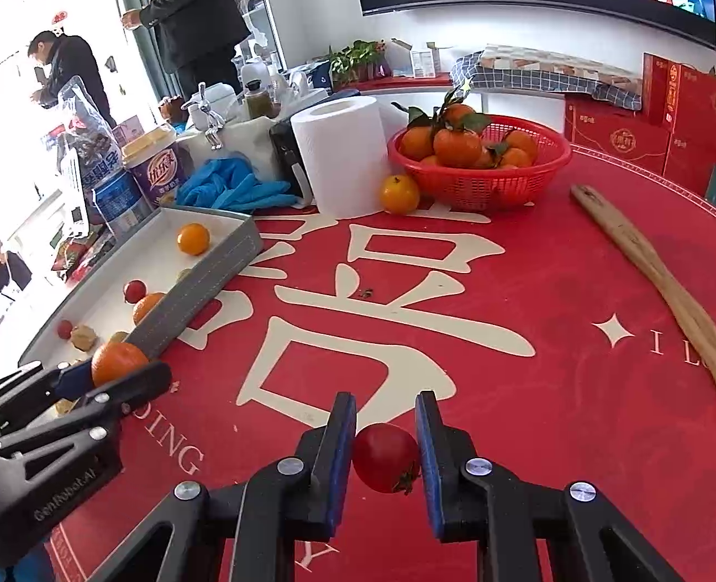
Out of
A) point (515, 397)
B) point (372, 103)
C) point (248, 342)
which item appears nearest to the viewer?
point (515, 397)

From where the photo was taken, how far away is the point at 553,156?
0.269 m

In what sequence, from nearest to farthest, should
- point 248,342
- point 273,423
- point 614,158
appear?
1. point 273,423
2. point 248,342
3. point 614,158

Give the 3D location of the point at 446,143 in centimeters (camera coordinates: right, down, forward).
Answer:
(7.0, -12.2, 25.6)

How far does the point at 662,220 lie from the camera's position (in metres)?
0.223

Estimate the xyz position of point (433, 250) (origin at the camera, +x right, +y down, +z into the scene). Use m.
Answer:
(0.056, -0.031, 0.251)

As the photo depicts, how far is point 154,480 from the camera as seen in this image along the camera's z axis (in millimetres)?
159

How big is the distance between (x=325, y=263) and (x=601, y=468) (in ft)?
0.764

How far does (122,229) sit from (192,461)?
1.108 feet

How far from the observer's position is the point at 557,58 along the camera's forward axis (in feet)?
3.570

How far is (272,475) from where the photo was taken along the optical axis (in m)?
0.071

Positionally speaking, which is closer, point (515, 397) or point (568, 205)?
point (515, 397)

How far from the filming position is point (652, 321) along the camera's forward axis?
0.518 ft

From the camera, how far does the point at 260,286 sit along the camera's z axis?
10.55 inches

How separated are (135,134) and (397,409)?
49.0 centimetres

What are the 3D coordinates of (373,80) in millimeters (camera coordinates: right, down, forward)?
(61, -1162, 1631)

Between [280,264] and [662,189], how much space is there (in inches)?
16.45

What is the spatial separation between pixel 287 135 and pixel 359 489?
313 mm

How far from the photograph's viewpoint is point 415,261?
0.246 m

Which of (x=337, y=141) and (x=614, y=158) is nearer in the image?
(x=337, y=141)

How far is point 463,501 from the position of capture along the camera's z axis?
6.5 centimetres

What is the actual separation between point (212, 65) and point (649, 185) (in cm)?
138.1

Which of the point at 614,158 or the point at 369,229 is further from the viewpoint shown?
the point at 614,158
